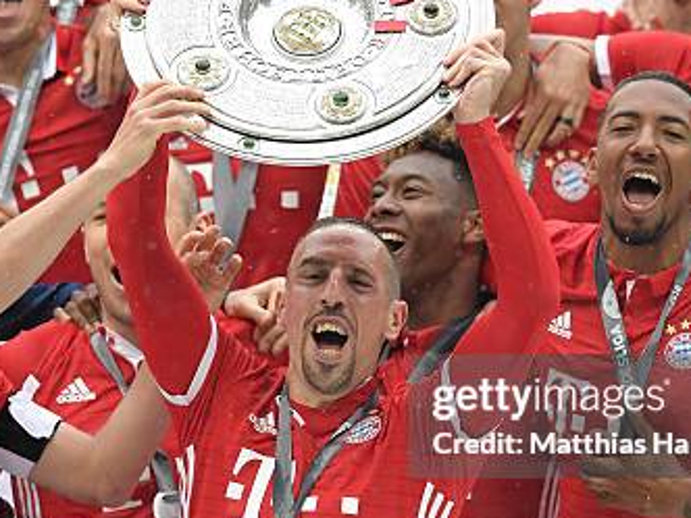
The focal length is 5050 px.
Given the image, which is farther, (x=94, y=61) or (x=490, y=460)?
(x=94, y=61)

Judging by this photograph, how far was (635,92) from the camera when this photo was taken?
12056mm

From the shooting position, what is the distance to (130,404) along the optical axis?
11034mm

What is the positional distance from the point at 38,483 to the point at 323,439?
37.8 inches

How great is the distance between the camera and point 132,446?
35.9 ft

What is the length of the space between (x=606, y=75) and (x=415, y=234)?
5.79 ft

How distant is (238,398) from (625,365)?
1125 millimetres

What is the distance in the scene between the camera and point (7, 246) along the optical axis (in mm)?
9791

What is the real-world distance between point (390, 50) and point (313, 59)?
166 mm

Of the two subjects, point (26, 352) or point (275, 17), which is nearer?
point (275, 17)

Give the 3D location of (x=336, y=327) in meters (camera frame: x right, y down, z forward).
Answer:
(-0.02, 0.14, 10.63)

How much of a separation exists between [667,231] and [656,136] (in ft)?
0.79

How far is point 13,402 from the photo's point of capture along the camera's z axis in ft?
36.4

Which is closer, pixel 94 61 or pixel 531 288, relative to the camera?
pixel 531 288

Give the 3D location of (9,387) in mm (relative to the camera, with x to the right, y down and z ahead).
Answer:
(-747, 287, 11219)

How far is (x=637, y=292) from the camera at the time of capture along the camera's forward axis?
11648 millimetres

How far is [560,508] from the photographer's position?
1174 cm

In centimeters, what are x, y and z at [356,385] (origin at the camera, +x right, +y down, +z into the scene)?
(2, 27, 1071)

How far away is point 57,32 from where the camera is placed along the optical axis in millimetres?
14174

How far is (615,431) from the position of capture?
37.6 feet

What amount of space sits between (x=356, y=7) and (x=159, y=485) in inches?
88.5
